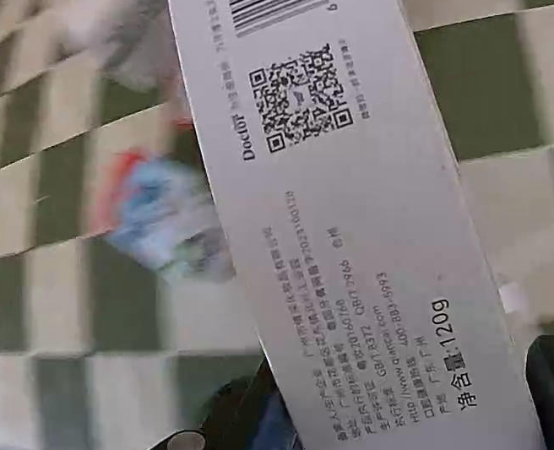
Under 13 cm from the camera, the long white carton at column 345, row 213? Yes.
